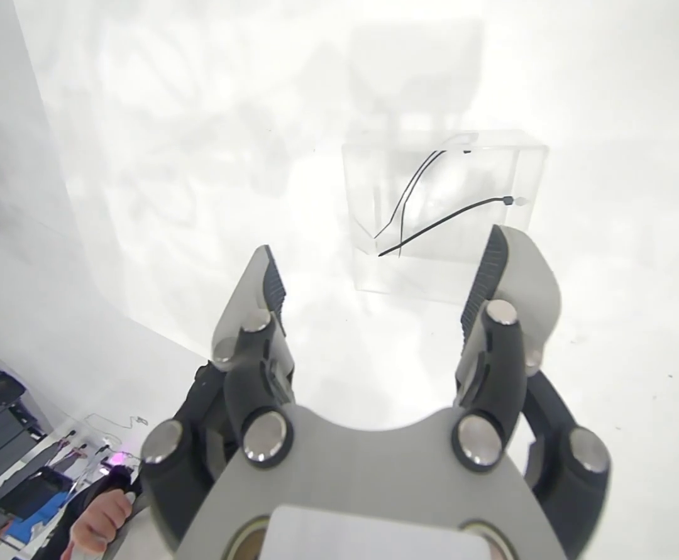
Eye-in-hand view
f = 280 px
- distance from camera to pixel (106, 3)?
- Depth: 171 mm.
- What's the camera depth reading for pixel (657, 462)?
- Looks like 228 mm.
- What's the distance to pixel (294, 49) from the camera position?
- 146 mm from the camera.
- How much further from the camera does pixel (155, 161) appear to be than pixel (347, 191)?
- Just about 48 mm.
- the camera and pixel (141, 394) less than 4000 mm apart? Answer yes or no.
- yes
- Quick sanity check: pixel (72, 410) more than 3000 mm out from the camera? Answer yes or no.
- yes
